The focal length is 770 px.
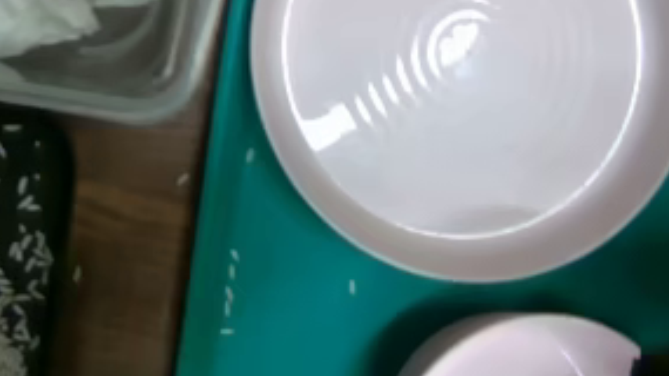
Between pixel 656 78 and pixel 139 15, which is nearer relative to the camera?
pixel 139 15

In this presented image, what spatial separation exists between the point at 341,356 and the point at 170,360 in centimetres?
7.2

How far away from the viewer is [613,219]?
13.10 inches

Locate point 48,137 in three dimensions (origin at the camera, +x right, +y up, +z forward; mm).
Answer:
(-116, 20, 299)

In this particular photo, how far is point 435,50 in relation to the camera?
1.060 ft

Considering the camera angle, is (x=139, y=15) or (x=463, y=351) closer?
(x=139, y=15)

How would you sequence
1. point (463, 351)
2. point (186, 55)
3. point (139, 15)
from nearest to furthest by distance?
point (186, 55), point (139, 15), point (463, 351)

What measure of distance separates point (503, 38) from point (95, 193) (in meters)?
0.184

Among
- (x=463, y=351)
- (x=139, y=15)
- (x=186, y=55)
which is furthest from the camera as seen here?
(x=463, y=351)

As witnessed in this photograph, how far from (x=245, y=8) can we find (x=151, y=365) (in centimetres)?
15.2

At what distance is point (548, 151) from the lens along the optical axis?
33.7cm

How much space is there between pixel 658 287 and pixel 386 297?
0.404 feet

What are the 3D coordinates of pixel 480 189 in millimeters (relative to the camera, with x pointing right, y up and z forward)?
(61, 0, 333)

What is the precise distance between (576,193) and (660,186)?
4.2 centimetres

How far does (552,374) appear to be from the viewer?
33.7 cm

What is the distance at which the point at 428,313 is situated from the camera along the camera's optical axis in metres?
0.338

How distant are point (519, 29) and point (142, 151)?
6.62 inches

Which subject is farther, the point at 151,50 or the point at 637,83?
the point at 637,83

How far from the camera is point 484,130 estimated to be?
1.086 ft

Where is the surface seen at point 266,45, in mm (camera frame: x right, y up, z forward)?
(-28, 57, 302)

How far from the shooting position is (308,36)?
31.1 cm

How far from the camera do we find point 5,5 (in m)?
0.271

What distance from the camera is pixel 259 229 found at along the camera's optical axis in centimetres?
32.1
